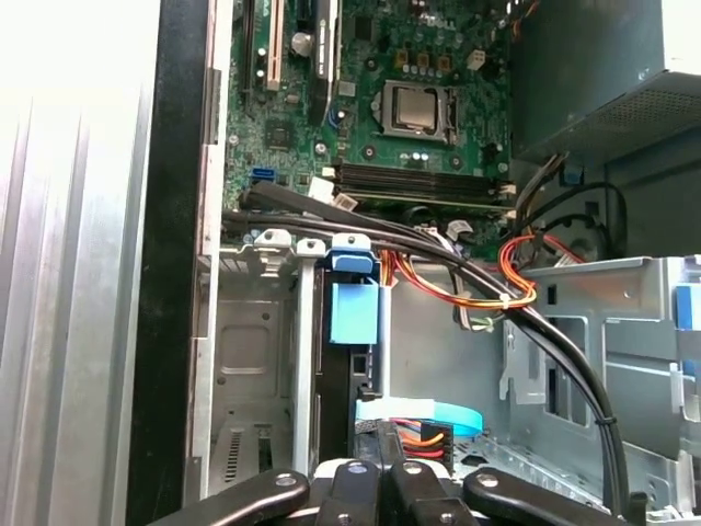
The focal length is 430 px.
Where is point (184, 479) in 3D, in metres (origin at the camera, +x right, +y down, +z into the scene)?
(-0.061, 0.076, 0.156)

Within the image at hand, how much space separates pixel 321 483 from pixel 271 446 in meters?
0.195

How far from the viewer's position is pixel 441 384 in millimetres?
361

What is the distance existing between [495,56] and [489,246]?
0.169 metres

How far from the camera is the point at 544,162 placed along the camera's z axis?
381 millimetres

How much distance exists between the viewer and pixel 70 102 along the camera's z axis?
0.319 metres

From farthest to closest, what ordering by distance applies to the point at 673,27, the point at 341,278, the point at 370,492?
the point at 673,27 > the point at 341,278 > the point at 370,492

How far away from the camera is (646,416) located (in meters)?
0.231

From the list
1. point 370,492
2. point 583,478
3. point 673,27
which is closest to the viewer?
point 370,492

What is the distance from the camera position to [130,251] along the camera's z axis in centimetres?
31.7

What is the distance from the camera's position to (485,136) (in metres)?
0.369

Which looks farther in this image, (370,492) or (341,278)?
(341,278)

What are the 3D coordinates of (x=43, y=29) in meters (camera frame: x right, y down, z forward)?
(-0.230, -0.179, 0.320)

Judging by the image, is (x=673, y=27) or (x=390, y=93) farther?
(x=390, y=93)

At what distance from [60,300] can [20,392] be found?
67 millimetres

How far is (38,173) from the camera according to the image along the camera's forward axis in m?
0.310

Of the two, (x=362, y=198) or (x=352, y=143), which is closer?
(x=362, y=198)

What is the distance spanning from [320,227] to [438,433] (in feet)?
0.433

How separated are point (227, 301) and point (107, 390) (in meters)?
0.103

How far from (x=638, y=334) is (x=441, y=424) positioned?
0.127 meters

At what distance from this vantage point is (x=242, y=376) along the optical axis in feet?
1.065

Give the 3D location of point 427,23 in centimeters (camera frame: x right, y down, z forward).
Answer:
(6.5, -20.8, 36.5)

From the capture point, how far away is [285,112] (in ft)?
1.092
